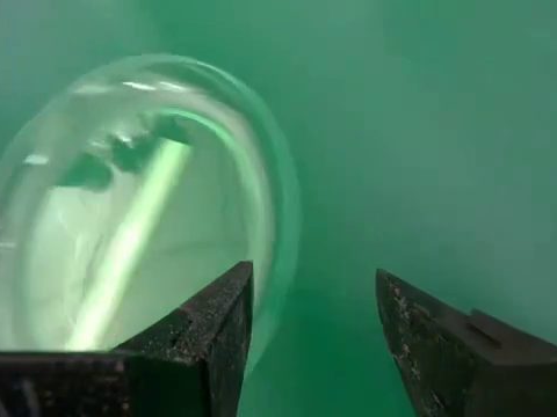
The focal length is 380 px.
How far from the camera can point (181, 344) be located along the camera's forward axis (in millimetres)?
61

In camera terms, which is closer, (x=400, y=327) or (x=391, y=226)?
(x=400, y=327)

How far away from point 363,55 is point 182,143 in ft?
0.26

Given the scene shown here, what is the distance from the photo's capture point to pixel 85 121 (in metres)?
0.17

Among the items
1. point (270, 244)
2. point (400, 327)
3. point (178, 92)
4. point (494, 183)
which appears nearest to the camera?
point (400, 327)

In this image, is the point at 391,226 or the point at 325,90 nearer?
the point at 391,226

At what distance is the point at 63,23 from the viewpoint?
8.75 inches

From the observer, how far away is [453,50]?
0.13 metres

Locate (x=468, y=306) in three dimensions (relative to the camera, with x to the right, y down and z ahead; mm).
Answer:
(52, 27, 104)

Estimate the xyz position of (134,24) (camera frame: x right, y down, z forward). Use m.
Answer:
(-0.076, -0.097, 0.196)

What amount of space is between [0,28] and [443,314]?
0.31 meters

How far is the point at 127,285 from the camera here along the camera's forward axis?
0.15m

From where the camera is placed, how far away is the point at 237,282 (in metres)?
0.09

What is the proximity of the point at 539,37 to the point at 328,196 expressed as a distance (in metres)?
0.08

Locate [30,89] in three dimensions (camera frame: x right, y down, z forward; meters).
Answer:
(-0.144, -0.069, 0.214)

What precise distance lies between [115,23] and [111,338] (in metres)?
0.16

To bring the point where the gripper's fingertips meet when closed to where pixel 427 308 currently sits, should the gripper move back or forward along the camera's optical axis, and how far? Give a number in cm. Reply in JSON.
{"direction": "back", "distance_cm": 3.3}

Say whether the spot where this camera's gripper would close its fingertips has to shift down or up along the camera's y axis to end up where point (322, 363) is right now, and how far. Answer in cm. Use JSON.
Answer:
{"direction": "down", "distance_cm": 2.8}

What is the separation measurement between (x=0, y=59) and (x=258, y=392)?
25.8cm

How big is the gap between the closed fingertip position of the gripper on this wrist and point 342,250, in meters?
0.02

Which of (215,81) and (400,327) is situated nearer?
(400,327)

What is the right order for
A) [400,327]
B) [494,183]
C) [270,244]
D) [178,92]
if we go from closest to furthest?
1. [400,327]
2. [494,183]
3. [270,244]
4. [178,92]

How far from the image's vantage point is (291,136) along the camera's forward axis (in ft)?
0.46

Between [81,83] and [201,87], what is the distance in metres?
0.07

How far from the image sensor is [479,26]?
4.97 inches

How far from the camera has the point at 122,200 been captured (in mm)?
157

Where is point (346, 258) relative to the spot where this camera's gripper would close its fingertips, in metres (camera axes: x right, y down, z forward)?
(0.013, -0.003, 0.011)
